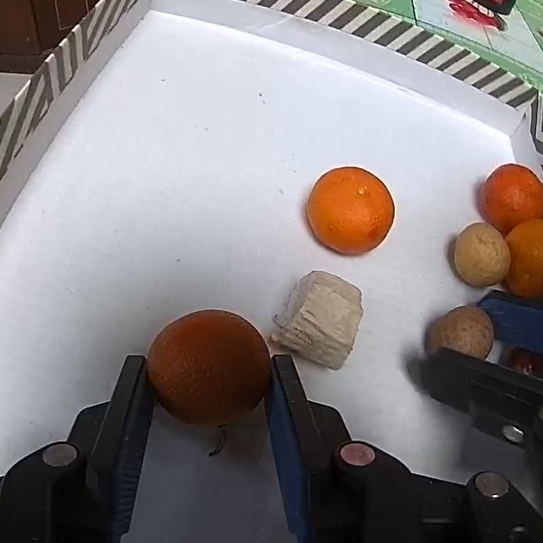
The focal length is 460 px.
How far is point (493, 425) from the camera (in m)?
0.10
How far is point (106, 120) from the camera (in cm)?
17.5
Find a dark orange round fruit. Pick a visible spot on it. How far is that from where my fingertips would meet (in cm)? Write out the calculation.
Where the fingertips would meet: at (206, 369), depth ≈ 13.1 cm
Dark orange round fruit: at (206, 361), depth ≈ 10.3 cm
Forward = object depth − fingertip depth = 10.3 − 13.1 = -2.8 cm
Right of the fingertips ≈ 0.0 cm
Down from the fingertips ≈ -0.9 cm
Distance = √(forward² + right² + down²) = √((-2.8)² + 0.0² + (-0.9)²) = 2.9 cm
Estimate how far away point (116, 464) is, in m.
0.08
